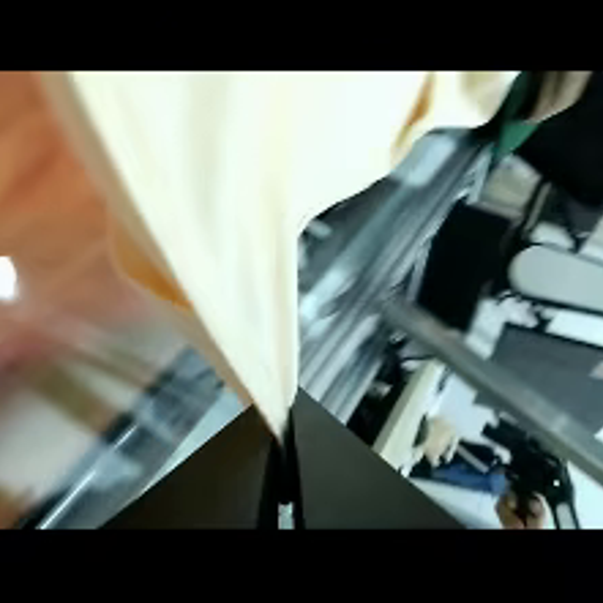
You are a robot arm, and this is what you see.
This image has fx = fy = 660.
How much more distant than the surface at (x=487, y=260) is the surface at (x=511, y=336)?
102.7 centimetres
Need depth of the surface at (x=148, y=454) from the camera.
34.1 centimetres
Looking at this photo, what's the depth of the surface at (x=459, y=230)?
71.8 centimetres
Give the 3D distance separating the surface at (x=421, y=170) and the surface at (x=459, y=230).
12.8 centimetres
Give the depth of the surface at (x=135, y=312) relative to the camera.
29.0 centimetres
Is it the surface at (x=598, y=462) or the surface at (x=421, y=170) that's closer to the camera?
the surface at (x=598, y=462)
What's the spatial distance between the surface at (x=598, y=462) and the surface at (x=148, y=454)?
34.1 centimetres
